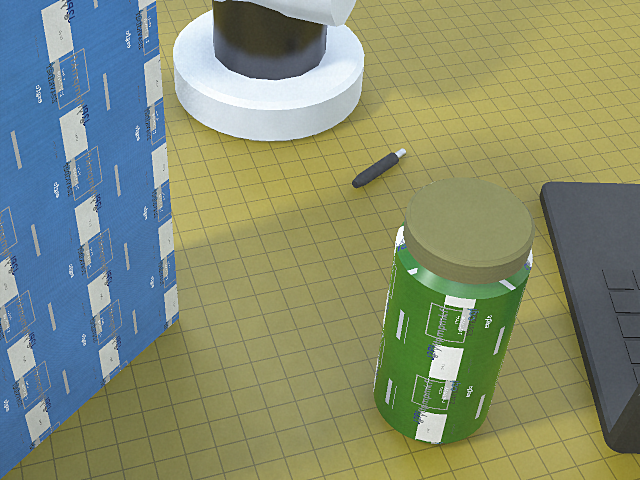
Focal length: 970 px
Prompt: Need depth of pixel [591, 356] from the camera. Measure in cm. A rough figure will do.
Response: 55 cm

Prompt: what's the gap in depth from the jar at [451, 307] to pixel [491, 62]
Measure in cm. A rough figure will do.
Response: 34 cm

Prompt: Estimate the distance between the camera and the plug at [378, 168]. Measure in cm. A rough figure will do.
Response: 66 cm

Prompt: How far does the plug at [378, 168] sit from the jar at [451, 307]? Measure in cm. A rough figure will do.
Response: 24 cm

Prompt: Which one is closer up, pixel [347, 42] or pixel [84, 95]?
Response: Pixel [84, 95]

Prompt: Guess how far pixel [129, 232] is from the lens. Measure in cm. A rough figure will do.
Response: 48 cm

Prompt: So how far away from us is pixel [31, 233] in this picture? Measure in cm. A rough figure will do.
Response: 42 cm

